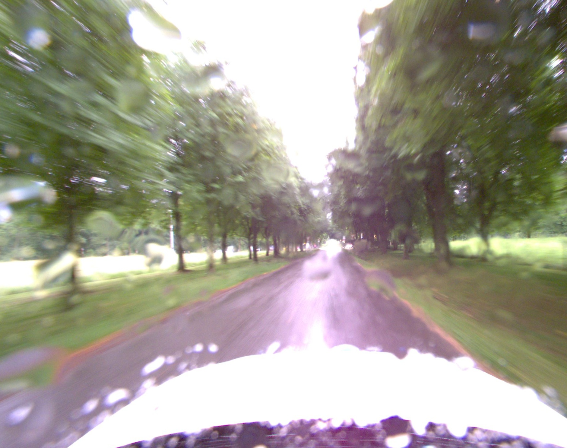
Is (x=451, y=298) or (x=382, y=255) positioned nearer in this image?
(x=451, y=298)

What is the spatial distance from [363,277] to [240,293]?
5.56 metres

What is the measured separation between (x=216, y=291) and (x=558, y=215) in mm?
69383

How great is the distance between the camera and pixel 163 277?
66.9ft

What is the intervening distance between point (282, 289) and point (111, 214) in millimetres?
15610

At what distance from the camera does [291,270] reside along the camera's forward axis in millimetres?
17863

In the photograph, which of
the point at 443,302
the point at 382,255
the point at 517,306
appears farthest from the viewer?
the point at 382,255

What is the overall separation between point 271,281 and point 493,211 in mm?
16384

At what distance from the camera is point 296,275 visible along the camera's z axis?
14235 mm

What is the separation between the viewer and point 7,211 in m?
15.7

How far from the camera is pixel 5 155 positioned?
31.1ft

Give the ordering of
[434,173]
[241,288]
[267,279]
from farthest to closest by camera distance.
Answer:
1. [434,173]
2. [267,279]
3. [241,288]

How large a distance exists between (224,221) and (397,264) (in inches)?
780

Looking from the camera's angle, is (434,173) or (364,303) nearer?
(364,303)

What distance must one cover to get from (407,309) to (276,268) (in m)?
14.2

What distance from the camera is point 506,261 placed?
1687cm

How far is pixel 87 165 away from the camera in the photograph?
402 inches

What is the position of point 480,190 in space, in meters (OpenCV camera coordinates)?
(13.78, -2.36, 18.69)

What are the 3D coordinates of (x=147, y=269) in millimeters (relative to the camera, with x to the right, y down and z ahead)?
(-12520, 4363, 29783)

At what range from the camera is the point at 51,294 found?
15.2m

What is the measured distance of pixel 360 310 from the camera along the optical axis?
6.13m

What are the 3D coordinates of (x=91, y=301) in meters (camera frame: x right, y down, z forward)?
(-6.64, 2.72, 11.34)
